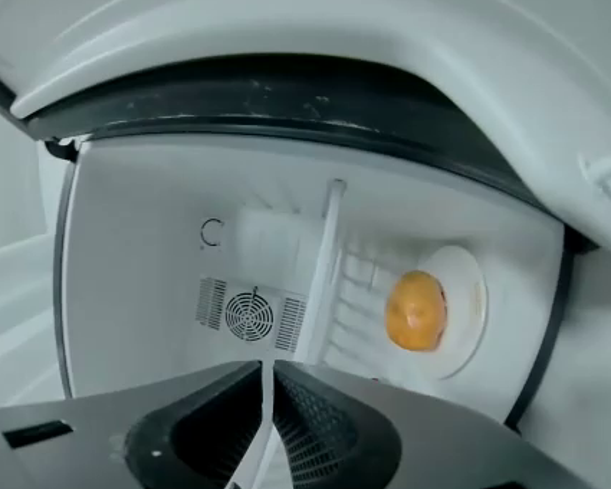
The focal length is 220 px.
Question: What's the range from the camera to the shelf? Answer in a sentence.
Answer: From where the picture was taken, the shelf is about 16.9 cm away.

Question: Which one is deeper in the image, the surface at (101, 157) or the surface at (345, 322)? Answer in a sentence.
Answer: Of the surface at (345, 322) and the surface at (101, 157), the more remote from the camera is the surface at (345, 322).

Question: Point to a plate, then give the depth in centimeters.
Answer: (465, 307), 26.5 cm

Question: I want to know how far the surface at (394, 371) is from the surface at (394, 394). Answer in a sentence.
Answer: distance from the surface at (394, 371) to the surface at (394, 394) is roughly 34.2 cm

